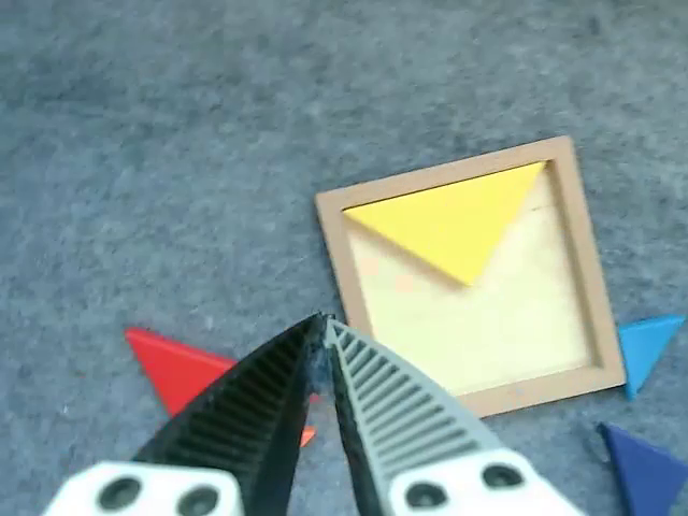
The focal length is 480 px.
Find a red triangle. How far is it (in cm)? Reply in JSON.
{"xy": [180, 370], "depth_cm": 22.3}
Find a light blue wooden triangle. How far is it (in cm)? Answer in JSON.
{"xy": [646, 338], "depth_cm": 22.7}
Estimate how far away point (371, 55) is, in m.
0.23
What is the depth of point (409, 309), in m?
0.23
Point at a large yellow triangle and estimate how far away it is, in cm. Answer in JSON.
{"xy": [453, 225], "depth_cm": 22.1}
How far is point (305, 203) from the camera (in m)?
0.23
